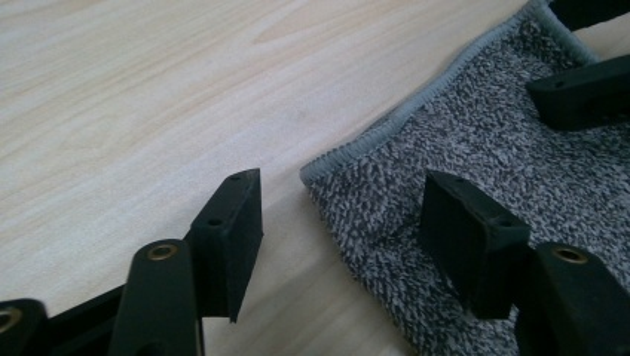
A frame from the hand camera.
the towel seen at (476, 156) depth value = 11cm
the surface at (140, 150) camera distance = 12cm
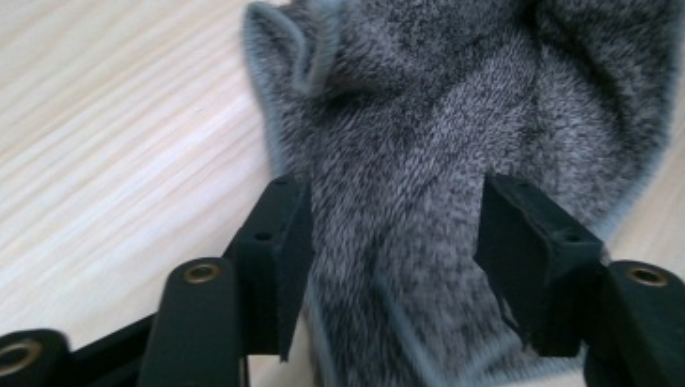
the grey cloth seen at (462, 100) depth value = 17cm
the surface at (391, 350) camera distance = 12cm
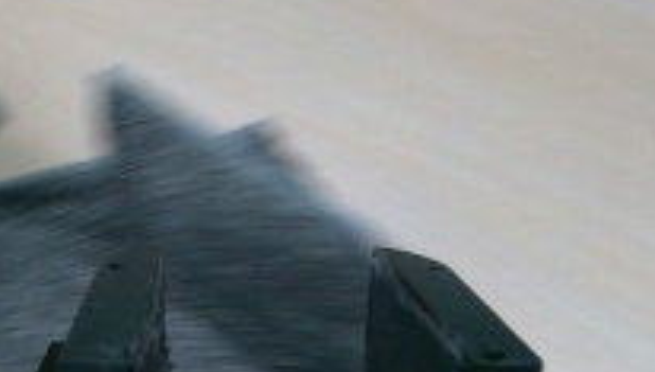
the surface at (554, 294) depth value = 25cm
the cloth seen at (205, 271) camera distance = 23cm
